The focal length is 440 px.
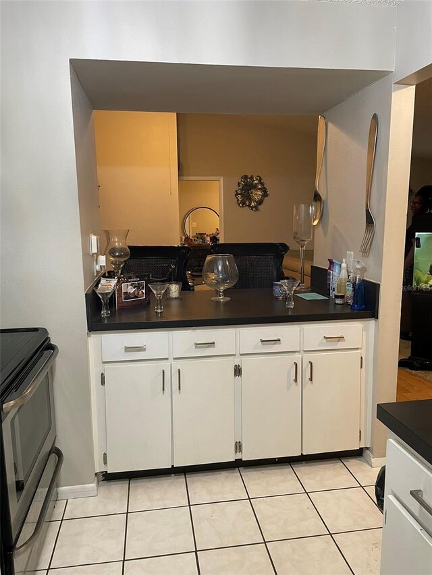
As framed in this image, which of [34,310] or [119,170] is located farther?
[119,170]

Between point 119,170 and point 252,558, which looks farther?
point 119,170

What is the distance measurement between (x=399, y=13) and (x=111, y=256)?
1.96 meters

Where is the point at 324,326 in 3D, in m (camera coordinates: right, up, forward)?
(0.58, -0.21, 2.36)

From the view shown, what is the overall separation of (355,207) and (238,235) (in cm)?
465

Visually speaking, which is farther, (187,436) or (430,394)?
(430,394)

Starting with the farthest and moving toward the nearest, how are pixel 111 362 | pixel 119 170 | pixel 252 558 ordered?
pixel 119 170 → pixel 111 362 → pixel 252 558

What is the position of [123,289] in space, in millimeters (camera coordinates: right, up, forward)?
(-519, -11, 2473)

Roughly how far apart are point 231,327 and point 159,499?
3.01 ft

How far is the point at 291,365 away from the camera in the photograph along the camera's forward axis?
2355 millimetres

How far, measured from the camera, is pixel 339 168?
2.80 metres

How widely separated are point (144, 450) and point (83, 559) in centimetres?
58

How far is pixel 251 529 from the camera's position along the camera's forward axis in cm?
196

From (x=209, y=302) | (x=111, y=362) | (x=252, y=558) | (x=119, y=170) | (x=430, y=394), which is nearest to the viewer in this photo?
(x=252, y=558)

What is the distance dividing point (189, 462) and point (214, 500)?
0.81 ft

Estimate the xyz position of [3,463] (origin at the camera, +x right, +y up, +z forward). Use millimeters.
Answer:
(-663, -550, 1382)

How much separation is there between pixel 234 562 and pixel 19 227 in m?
1.69

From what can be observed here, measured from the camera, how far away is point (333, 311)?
2402 mm

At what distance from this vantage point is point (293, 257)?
614 centimetres

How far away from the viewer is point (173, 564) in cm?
177

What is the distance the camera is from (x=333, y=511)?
6.79 feet

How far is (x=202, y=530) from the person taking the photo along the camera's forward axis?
1953 millimetres

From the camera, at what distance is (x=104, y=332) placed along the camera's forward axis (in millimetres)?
2188
